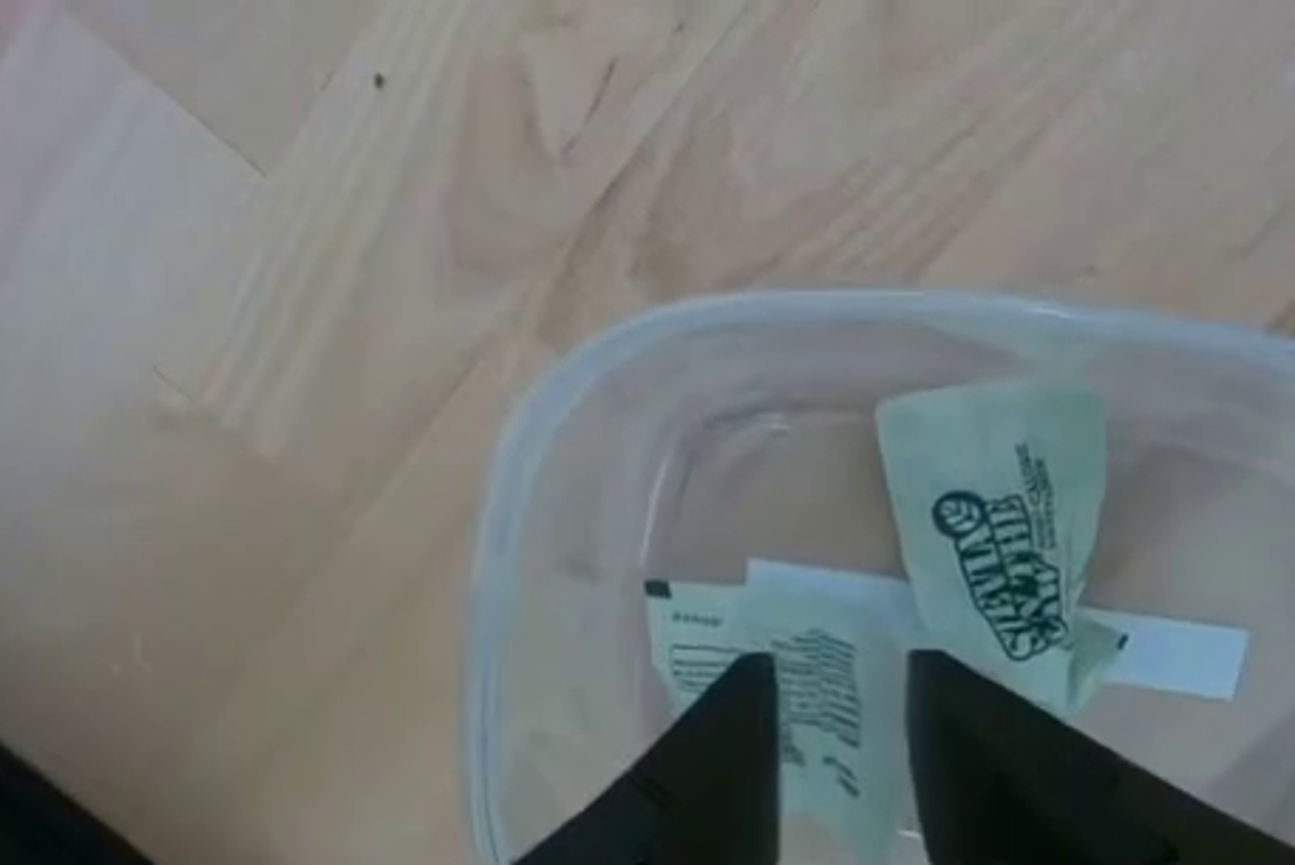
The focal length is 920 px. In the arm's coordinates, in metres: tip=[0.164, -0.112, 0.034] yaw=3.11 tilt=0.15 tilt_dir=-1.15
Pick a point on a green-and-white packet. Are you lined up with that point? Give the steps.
Green-and-white packet: at (990, 443)
Going straight down, the gripper lands at: (830, 587)
Error right in the picture: about 0.023 m
Error up in the picture: about 0.024 m
Picture right, in the arm's axes = (cos(yaw), sin(yaw)) = (cos(3.11), sin(3.11)) = (-1.000, 0.032)
Picture up, in the arm's axes = (-sin(yaw), cos(yaw)) = (-0.032, -1.000)
Move = error right * picture right + error up * picture up = 0.023 * (-1.000, 0.032) + 0.024 * (-0.032, -1.000) = (-0.024, -0.023) m
Goal = tip + move = (0.164, -0.112) + (-0.024, -0.023) = (0.140, -0.135) m
Length of the move = sqrt((-0.024)^2 + (-0.023)^2) = 0.033 m
Lined up (within 0.02 m)? 0.033 >= 0.02, so no
